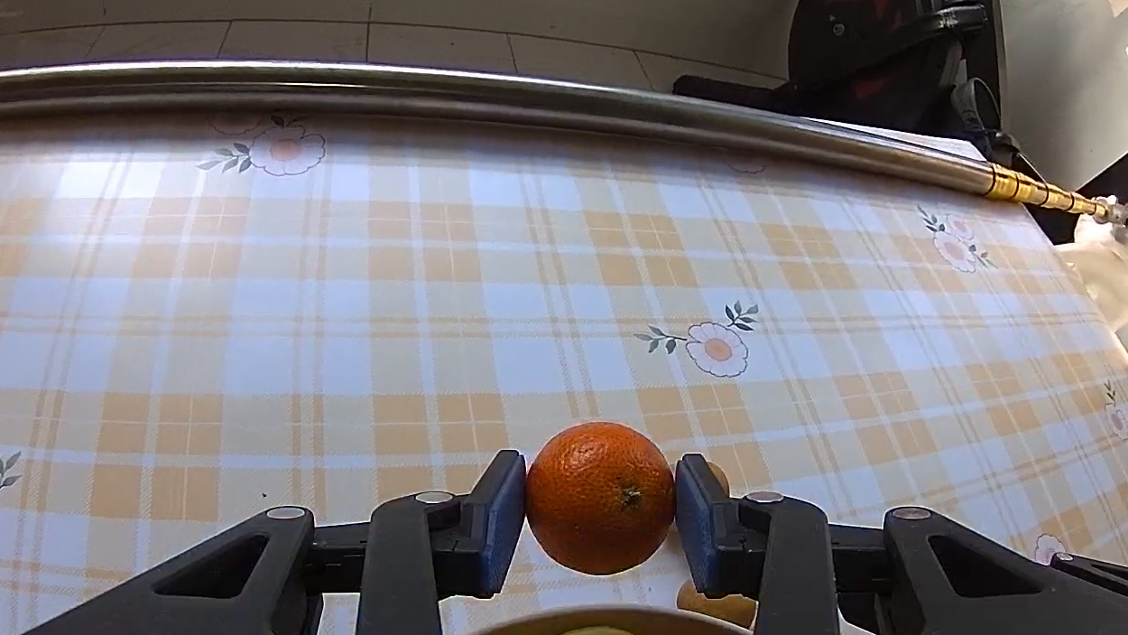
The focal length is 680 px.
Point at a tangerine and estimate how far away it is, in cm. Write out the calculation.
Position in the image: (601, 486)
Edges: (599, 422), (599, 574)
Span in pixels = 574 - 422 = 152 px
Real span ≈ 3.1 cm
Distance = focal length × real span / span in pixels = 680 × 3.1 / 152 = 13.9 cm
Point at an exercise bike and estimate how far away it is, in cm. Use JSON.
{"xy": [897, 42], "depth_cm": 105.7}
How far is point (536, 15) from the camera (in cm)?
133.9
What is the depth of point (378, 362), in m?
0.247
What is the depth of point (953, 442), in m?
0.311
